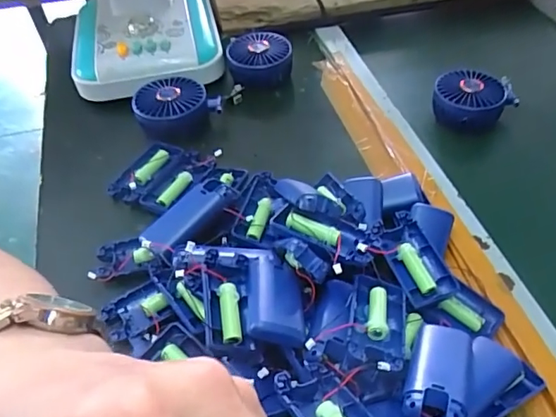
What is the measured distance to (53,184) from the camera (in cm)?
58.1

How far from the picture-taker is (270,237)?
0.490m

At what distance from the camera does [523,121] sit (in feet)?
2.607

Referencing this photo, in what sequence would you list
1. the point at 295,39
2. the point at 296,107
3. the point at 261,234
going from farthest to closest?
the point at 295,39, the point at 296,107, the point at 261,234

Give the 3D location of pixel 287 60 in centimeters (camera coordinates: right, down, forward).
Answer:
(1.3, -19.5, 67.3)

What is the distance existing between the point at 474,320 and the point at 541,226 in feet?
1.728

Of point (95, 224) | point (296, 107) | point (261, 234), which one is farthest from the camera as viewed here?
point (296, 107)

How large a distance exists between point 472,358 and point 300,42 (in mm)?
538

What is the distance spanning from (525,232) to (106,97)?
70.9cm

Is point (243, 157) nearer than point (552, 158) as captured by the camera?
Yes

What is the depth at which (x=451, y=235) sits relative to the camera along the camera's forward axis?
1.588 ft

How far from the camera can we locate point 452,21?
2.605ft

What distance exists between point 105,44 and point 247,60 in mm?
180

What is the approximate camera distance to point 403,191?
1.673ft

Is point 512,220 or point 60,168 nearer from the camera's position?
point 60,168

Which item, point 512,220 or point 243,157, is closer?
point 243,157

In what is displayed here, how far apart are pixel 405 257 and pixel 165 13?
0.520m

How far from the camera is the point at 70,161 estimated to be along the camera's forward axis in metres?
0.612

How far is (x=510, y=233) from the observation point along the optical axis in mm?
866

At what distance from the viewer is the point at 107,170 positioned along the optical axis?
0.601 metres

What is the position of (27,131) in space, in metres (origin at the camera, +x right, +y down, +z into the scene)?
(-0.751, -0.230, 1.595)

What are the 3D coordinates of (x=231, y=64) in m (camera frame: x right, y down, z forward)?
(-0.058, -0.185, 0.662)

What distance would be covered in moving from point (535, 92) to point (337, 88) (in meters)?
0.339
